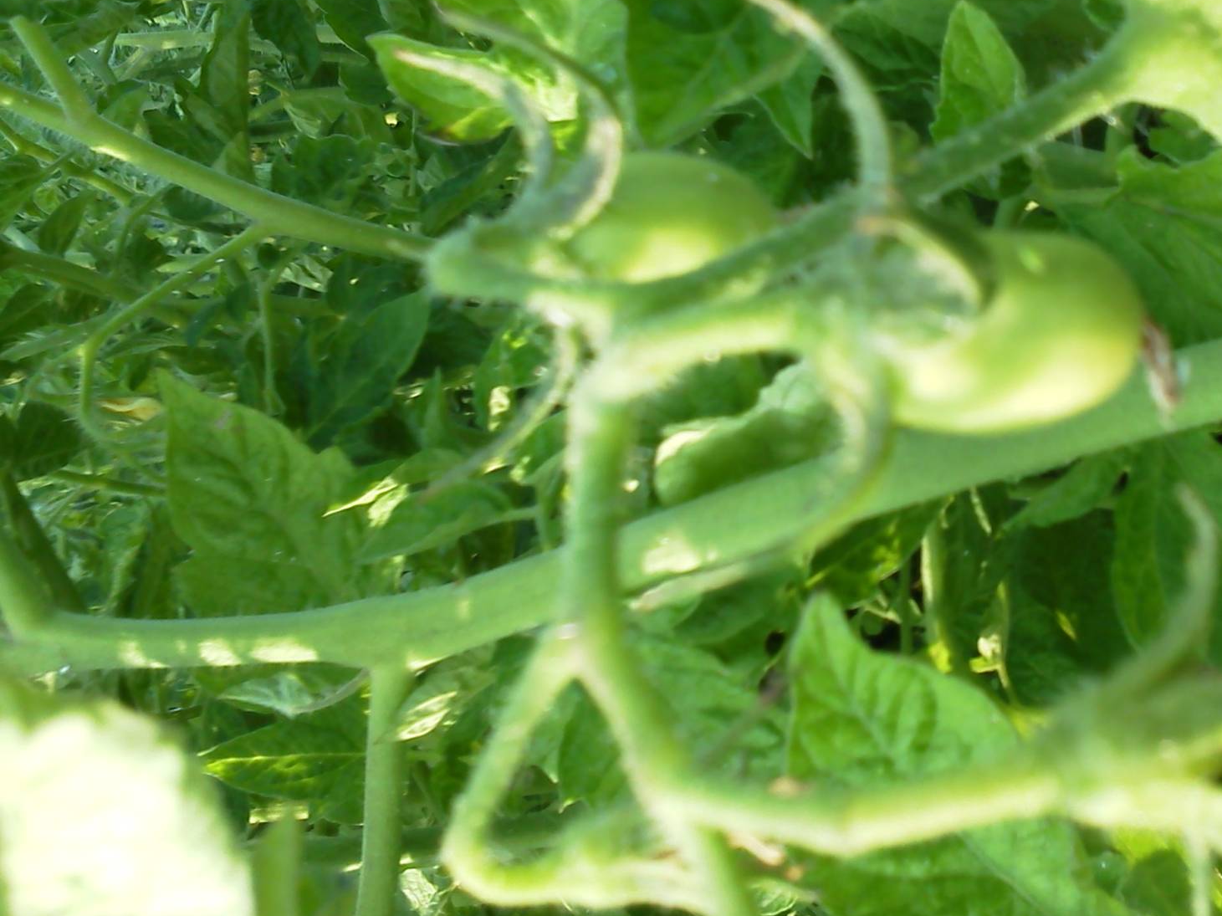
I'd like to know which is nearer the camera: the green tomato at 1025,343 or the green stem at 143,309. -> The green tomato.
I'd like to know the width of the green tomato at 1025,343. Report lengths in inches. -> About 0.5 inches.
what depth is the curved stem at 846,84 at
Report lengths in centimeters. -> About 14.4 centimeters.
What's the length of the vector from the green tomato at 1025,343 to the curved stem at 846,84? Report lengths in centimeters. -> About 2.0 centimeters.
